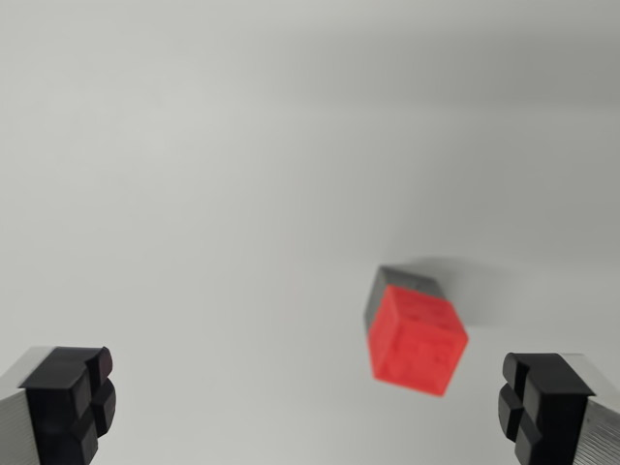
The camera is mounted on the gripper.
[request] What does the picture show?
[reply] A bright red cube and a grey block lie on a plain pale surface, with black gripper fingertips at the lower edges.
[request] I'm trying to figure out if the red cube at x=416, y=339 or the surface at x=314, y=113 is closer to the camera. Which? Tell me briefly.
[reply] The red cube at x=416, y=339.
[request] How far into the scene is the grey cube at x=403, y=283, counting from the camera? Tell me briefly.
[reply] The camera is 42.7 cm from the grey cube at x=403, y=283.
[request] distance the red cube at x=416, y=339 and the surface at x=241, y=241
Tell me briefly.
[reply] The distance is about 18.0 cm.
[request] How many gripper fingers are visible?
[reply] Two
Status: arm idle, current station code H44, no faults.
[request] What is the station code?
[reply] H44
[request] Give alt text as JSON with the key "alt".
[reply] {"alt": "A red cube with a grey block against it on a pale surface, seen between robot gripper fingertips"}
[request] Need depth of the surface at x=450, y=209 from the camera. Tell me briefly.
[reply] I'd say 43.1 cm.
